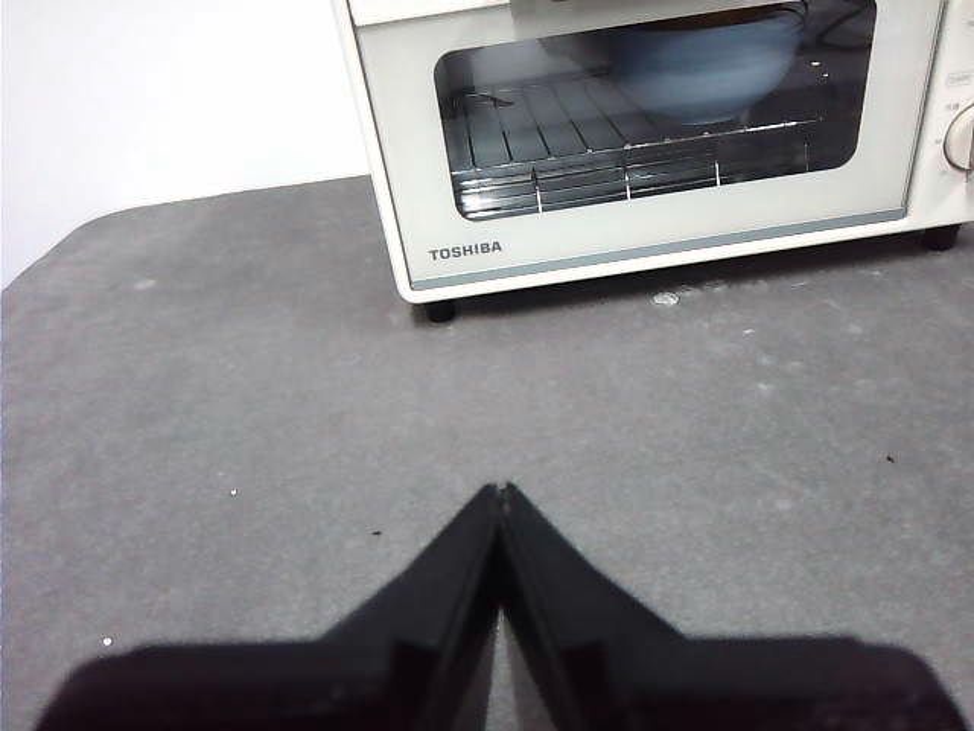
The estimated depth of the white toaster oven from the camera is 351mm.
